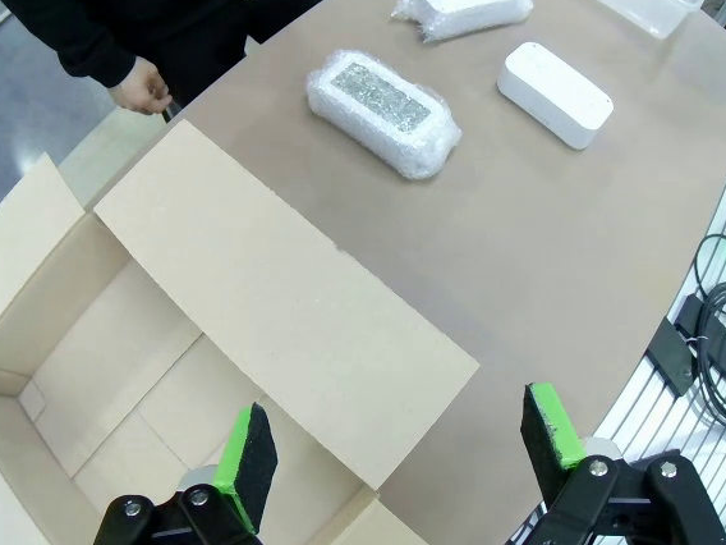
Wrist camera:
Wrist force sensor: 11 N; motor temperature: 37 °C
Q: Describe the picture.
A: A two-fingered gripper with green-edged black pads is above an open cardboard box beside a brown table holding a white rounded device and bubble-wrapped items, with a person's hand at the upper left.
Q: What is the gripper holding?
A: Nothing.
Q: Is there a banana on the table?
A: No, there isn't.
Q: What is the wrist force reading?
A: 11 N
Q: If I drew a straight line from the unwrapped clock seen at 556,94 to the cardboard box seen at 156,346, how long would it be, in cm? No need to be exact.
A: 52
